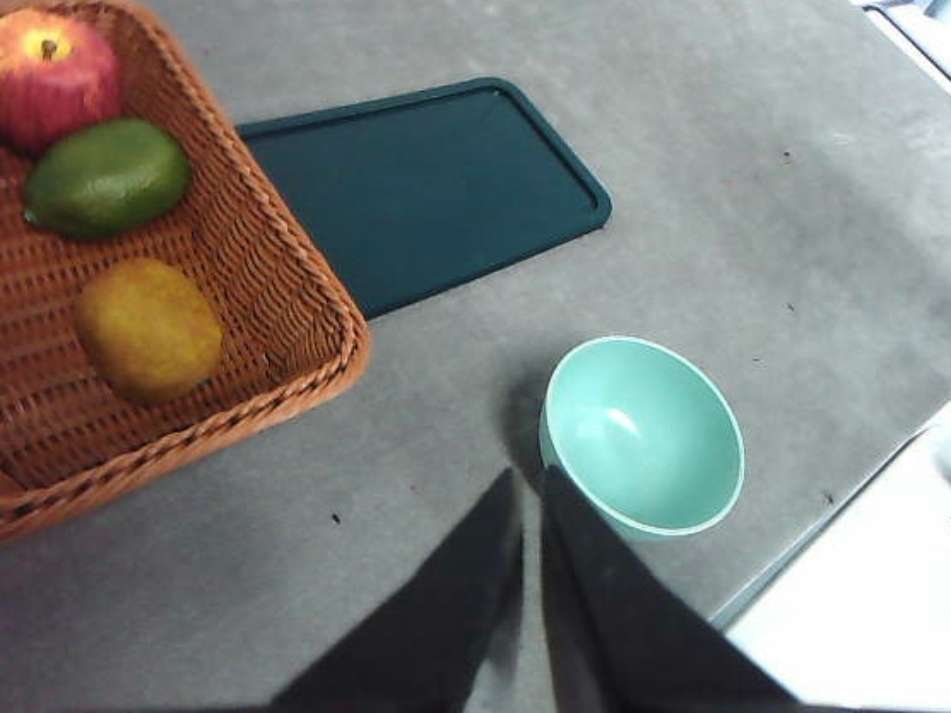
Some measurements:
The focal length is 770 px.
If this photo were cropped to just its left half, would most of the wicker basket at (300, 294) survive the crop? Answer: Yes
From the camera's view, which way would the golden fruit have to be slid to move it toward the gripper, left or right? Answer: Right
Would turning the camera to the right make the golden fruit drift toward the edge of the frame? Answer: Yes
